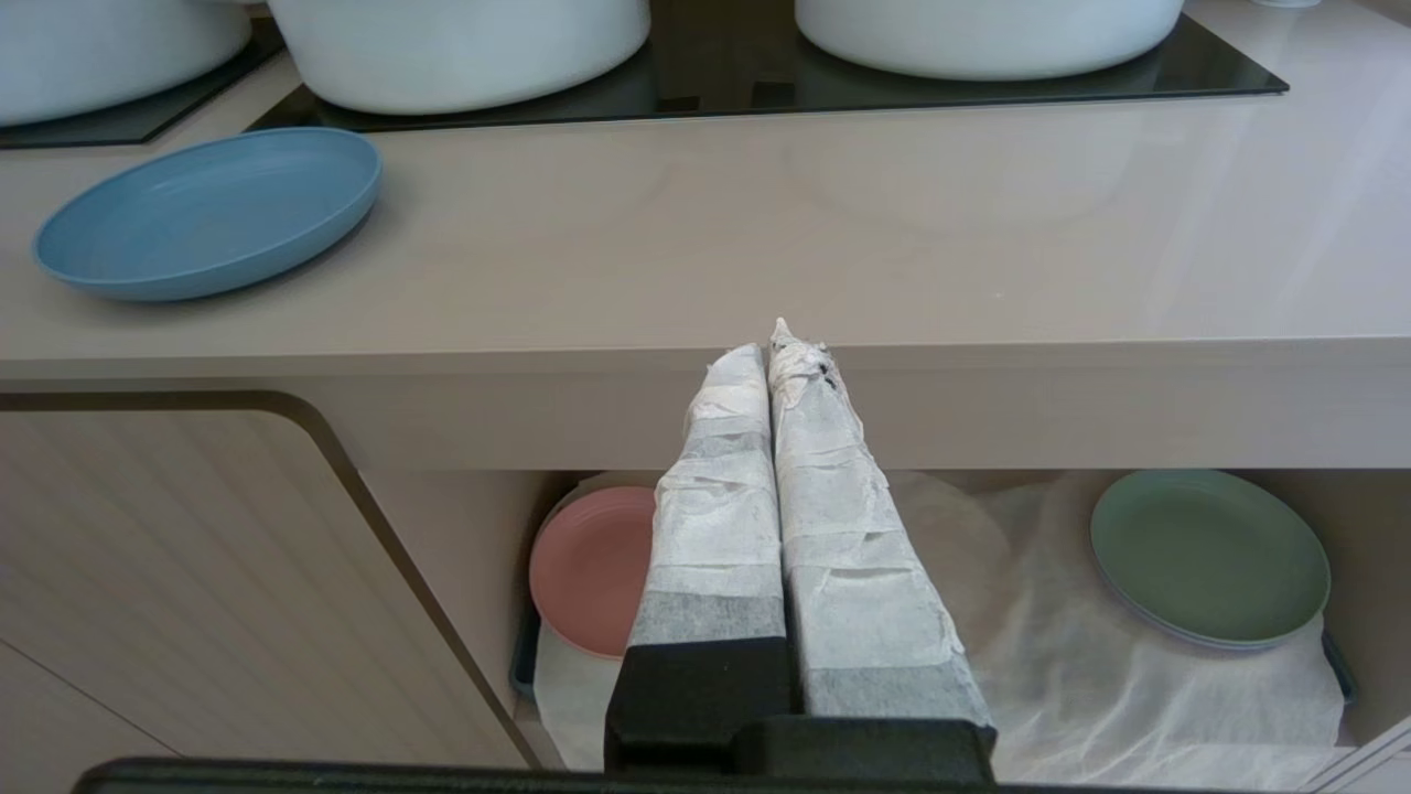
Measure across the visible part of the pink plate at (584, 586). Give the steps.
Physical size ≈ 17.3 cm
Endpoints: (572, 644), (605, 489)
Apparent size = sqrt((605 - 572)^2 + (644 - 489)^2) = 158 px
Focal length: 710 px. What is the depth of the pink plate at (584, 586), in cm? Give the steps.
Depth = focal length * physical size / apparent size = 710 * 17.3 / 158 = 77.7 cm
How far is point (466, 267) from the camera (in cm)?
41.4
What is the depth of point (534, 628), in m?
0.759
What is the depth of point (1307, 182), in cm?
43.1
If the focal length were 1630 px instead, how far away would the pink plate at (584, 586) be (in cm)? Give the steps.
Depth = focal length * physical size / apparent size = 1630 * 17.3 / 158 = 178.5 cm
